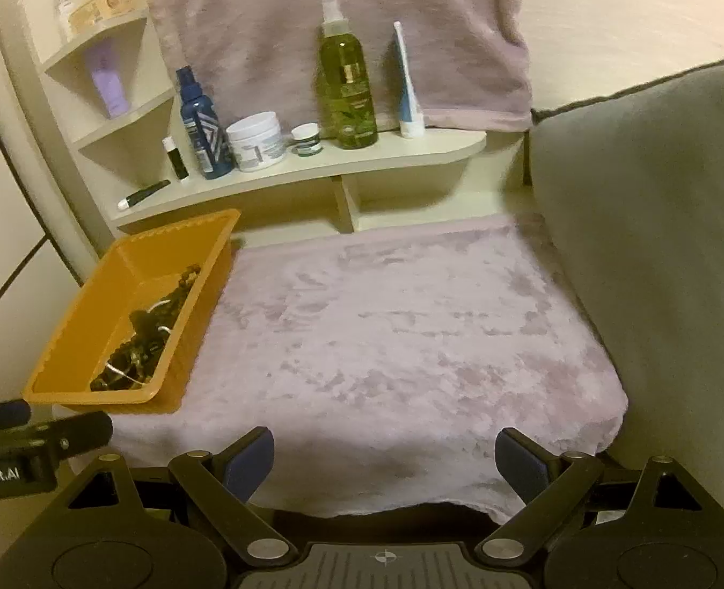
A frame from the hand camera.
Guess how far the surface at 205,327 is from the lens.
The depth of the surface at 205,327 is 40.2 cm.
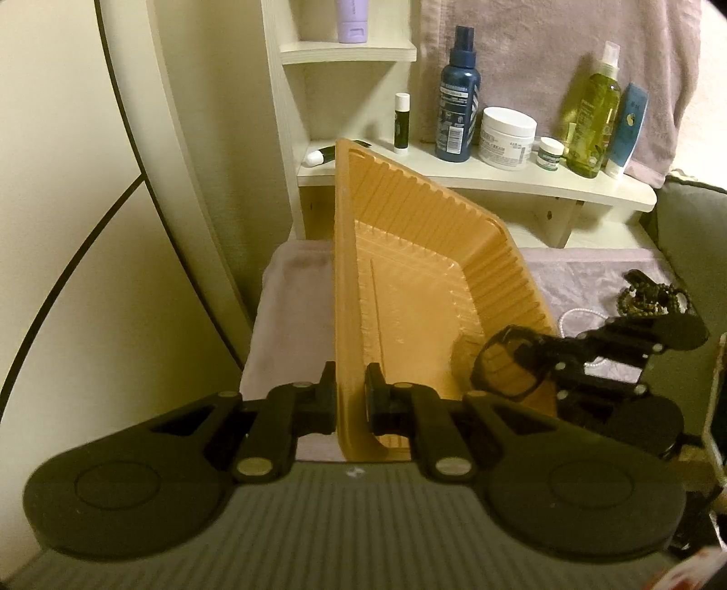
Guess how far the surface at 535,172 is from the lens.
The depth of the surface at 535,172 is 34.0 cm.
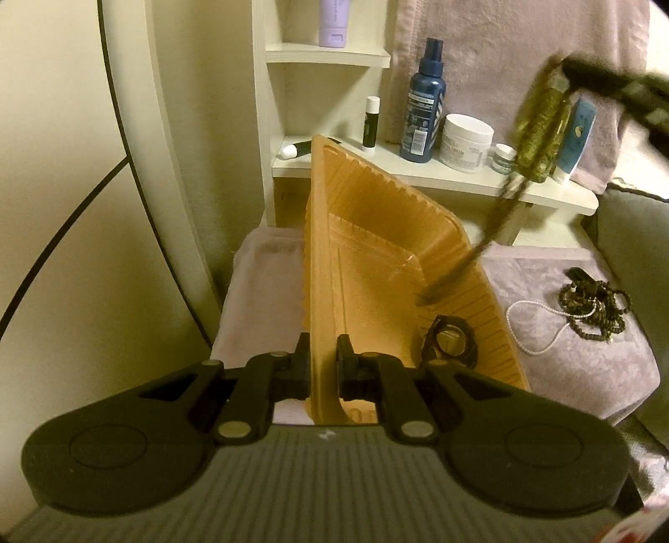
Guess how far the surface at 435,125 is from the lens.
The depth of the surface at 435,125 is 31.5 cm.
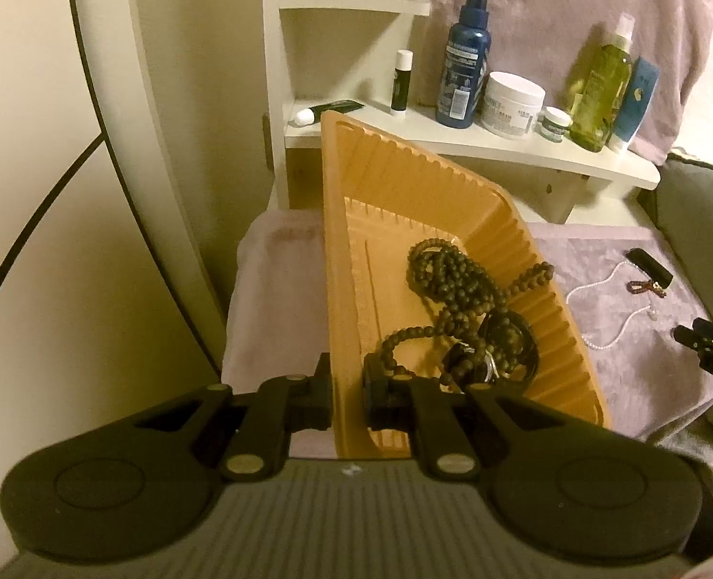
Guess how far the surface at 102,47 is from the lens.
The depth of the surface at 102,47 is 23.0 cm.
